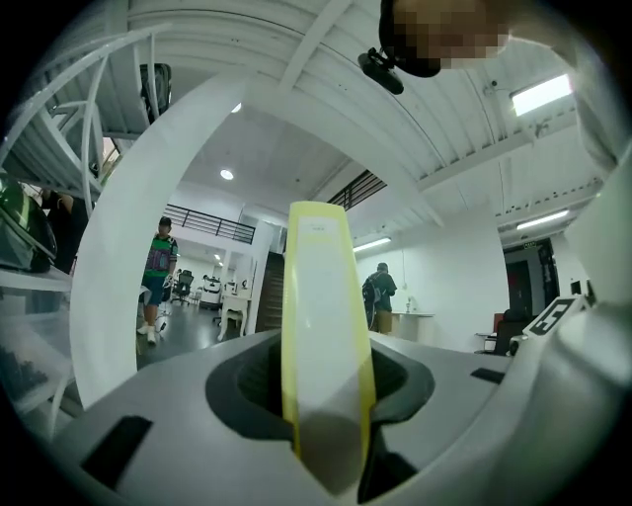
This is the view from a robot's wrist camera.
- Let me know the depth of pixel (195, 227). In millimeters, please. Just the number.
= 4942
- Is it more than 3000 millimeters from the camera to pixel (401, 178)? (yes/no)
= No
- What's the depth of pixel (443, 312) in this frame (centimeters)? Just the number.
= 209.5
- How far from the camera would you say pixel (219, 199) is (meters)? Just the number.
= 5.878
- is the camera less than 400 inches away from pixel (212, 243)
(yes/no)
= Yes
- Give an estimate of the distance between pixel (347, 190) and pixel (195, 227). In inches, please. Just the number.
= 229.9
